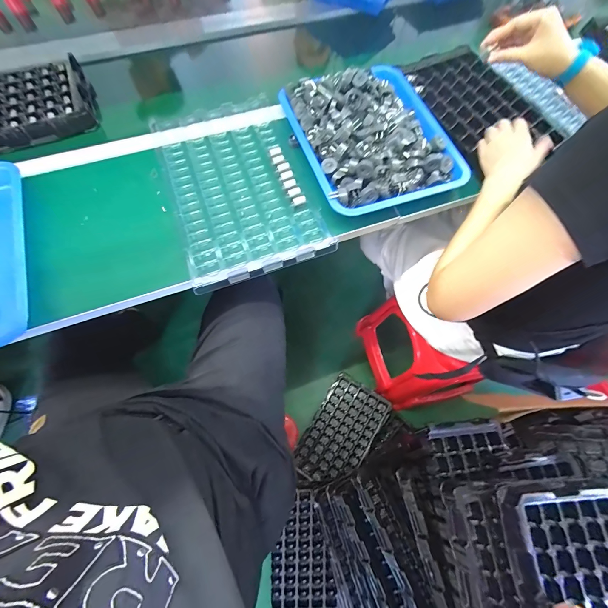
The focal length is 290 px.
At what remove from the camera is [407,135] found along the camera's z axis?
507 mm

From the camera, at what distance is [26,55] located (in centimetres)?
66.0

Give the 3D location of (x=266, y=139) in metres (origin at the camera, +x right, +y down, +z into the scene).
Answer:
(-0.070, -0.310, 0.544)

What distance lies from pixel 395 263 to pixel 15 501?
715 mm

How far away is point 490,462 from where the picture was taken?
57.5 cm

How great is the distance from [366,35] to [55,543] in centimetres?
117.6

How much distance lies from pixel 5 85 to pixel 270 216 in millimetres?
644

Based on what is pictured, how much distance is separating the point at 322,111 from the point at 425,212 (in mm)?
256

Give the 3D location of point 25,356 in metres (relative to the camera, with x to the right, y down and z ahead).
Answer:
(-1.061, 0.198, 1.101)

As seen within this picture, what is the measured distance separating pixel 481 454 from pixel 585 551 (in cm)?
17.7

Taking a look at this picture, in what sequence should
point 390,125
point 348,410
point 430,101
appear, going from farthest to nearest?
1. point 348,410
2. point 430,101
3. point 390,125

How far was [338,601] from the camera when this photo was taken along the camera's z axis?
0.845 metres

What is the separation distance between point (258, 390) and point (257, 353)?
0.068 metres

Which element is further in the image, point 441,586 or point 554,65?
point 441,586

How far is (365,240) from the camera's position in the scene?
0.782m

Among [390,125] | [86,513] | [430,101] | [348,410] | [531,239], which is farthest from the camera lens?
[348,410]

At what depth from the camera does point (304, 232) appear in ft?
1.574

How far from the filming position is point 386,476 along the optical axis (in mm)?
672

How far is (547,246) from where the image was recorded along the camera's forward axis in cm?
28.8

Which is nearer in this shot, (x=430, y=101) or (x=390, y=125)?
(x=390, y=125)

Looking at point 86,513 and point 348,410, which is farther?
point 348,410

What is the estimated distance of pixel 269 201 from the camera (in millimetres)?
503

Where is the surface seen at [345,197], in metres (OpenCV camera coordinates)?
(0.070, -0.178, 0.484)
